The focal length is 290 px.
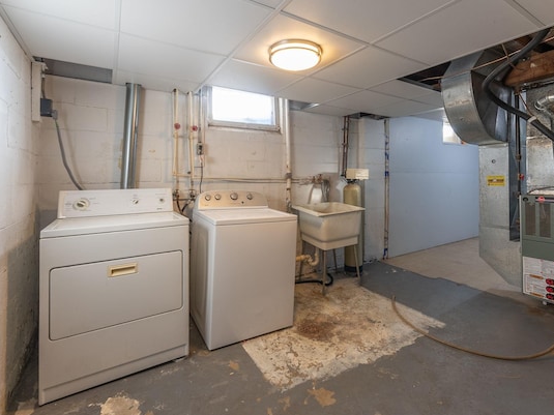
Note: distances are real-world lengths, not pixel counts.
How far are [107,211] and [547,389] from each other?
3032 mm

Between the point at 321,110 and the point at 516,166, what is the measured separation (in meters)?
2.10

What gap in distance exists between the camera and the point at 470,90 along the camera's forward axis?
7.39 ft

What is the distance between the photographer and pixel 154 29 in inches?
65.5

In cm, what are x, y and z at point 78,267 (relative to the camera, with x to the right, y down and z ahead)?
(-110, 33, 170)

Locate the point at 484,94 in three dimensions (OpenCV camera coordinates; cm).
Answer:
(176, -96, 234)

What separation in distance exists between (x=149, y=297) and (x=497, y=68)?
2920 millimetres

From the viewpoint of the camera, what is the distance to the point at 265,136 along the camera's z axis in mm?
3233

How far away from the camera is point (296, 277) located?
11.4ft

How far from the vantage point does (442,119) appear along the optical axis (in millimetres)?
4413

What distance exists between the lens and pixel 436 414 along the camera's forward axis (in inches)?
57.2

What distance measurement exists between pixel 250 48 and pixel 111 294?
5.72ft

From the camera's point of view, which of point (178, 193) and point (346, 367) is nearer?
point (346, 367)

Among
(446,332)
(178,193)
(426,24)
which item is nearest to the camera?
(426,24)

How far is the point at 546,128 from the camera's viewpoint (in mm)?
2222

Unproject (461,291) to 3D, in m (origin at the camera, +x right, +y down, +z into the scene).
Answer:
(2.01, 0.91, 3.03)

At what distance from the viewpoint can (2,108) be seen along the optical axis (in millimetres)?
1567

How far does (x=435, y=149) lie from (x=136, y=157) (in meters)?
4.53

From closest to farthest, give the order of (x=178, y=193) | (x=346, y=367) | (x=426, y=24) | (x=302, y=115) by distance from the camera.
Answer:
(x=426, y=24) < (x=346, y=367) < (x=178, y=193) < (x=302, y=115)

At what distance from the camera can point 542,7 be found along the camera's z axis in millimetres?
1338

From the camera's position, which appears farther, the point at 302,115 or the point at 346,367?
the point at 302,115

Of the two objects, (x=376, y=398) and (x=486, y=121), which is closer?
(x=376, y=398)

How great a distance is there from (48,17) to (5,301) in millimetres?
1499
